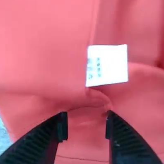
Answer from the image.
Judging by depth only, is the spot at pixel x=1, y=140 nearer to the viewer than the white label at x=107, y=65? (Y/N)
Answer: N
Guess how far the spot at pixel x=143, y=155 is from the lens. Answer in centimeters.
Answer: 8.6
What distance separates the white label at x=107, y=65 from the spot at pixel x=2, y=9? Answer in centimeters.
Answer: 7.2
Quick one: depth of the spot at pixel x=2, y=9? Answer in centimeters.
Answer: 10.8
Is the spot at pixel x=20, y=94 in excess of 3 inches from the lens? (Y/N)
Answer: Y
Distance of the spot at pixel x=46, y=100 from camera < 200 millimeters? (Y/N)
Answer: Y
